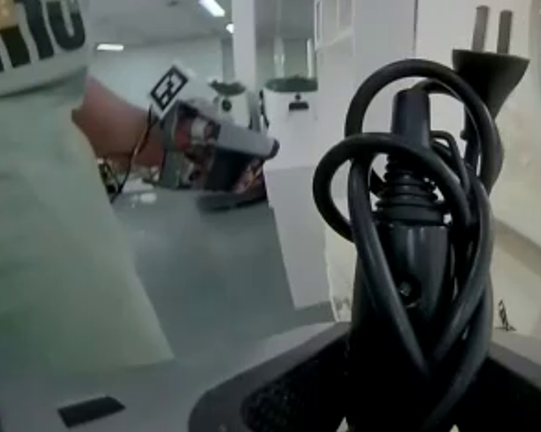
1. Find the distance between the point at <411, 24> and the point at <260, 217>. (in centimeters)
around 175.5 cm
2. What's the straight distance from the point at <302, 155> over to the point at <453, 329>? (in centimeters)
around 122.1 cm
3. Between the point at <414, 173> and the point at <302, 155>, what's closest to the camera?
the point at <414, 173>
